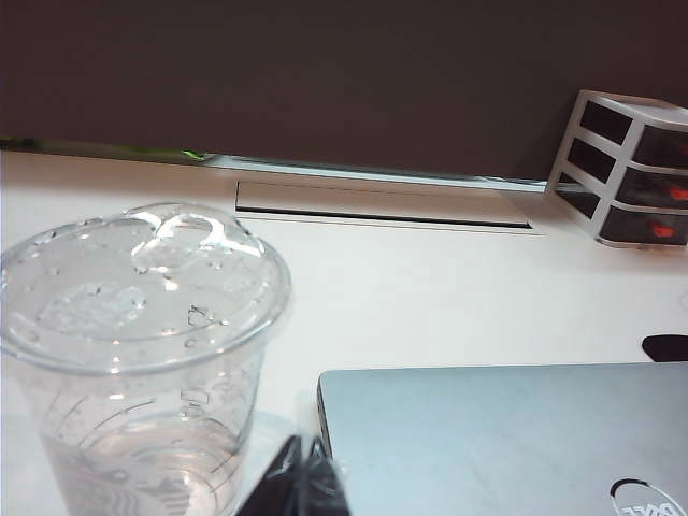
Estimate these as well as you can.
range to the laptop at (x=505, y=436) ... 28.9 cm
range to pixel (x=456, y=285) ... 48.4 cm
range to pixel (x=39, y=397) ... 14.3 cm
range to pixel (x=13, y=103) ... 58.8 cm
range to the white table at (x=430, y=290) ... 46.6 cm
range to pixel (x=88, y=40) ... 56.1 cm
